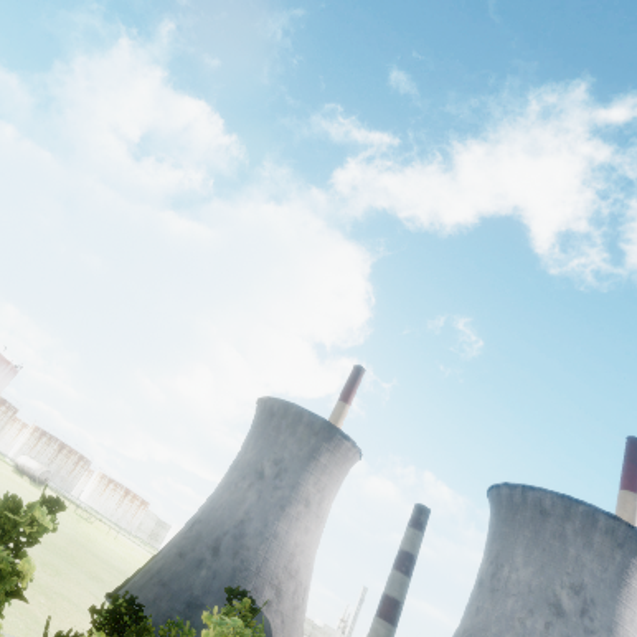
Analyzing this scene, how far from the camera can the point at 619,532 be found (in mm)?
84091

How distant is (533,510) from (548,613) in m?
13.0

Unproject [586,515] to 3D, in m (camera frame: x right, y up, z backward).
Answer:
(37.50, -26.83, -84.63)

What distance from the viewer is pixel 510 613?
8181cm

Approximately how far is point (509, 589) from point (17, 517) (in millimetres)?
77720

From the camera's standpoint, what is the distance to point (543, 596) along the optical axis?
8140 centimetres

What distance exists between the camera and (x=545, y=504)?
3428 inches

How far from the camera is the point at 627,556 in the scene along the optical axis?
275ft

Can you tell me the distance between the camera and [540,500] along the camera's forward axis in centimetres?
8755

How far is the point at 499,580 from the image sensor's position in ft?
282

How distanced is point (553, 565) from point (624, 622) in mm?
10001

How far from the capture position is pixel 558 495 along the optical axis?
8652 centimetres

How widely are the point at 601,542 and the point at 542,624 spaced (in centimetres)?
1428

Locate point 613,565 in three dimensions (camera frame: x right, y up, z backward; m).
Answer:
(39.72, -32.59, -82.93)

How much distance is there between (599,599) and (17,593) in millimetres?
80076

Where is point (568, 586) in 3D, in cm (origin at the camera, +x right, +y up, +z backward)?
(3305, -3502, -8152)

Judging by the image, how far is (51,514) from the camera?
2498cm
